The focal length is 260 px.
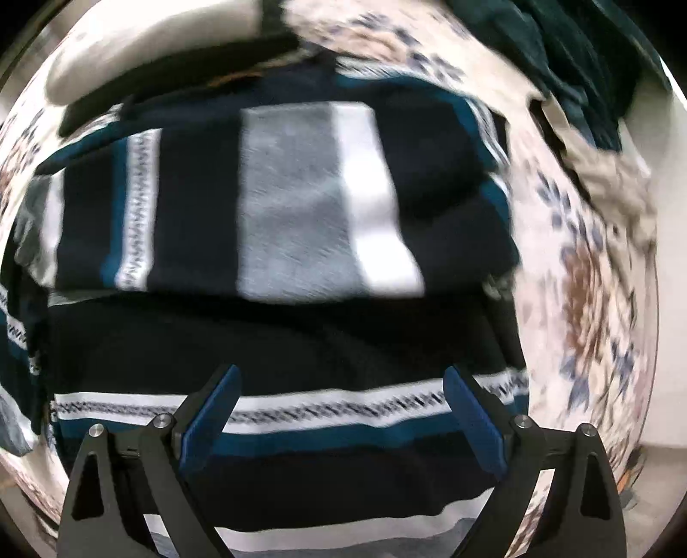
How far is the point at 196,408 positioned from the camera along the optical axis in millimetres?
76

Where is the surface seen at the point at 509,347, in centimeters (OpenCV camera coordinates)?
(12.3, 4.0, 16.1)

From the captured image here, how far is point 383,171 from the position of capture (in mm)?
156

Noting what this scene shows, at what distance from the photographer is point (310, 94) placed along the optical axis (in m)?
0.166

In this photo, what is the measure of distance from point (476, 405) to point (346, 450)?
0.096 m

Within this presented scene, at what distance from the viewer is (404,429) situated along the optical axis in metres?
0.147

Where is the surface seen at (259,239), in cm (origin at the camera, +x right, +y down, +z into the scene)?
(-4.8, -3.1, 15.2)

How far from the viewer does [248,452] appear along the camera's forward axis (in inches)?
5.35

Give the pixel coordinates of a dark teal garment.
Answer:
(558, 38)

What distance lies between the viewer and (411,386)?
0.499 ft

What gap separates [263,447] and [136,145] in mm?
248

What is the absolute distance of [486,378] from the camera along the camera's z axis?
0.152 meters

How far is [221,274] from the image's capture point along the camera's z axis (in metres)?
0.149

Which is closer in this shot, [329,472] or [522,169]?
[329,472]

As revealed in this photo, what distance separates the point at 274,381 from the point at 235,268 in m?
0.071

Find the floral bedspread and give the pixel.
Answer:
(579, 274)

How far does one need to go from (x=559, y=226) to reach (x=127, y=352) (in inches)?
15.78

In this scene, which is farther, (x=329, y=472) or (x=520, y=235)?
(x=520, y=235)

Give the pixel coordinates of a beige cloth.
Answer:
[609,171]
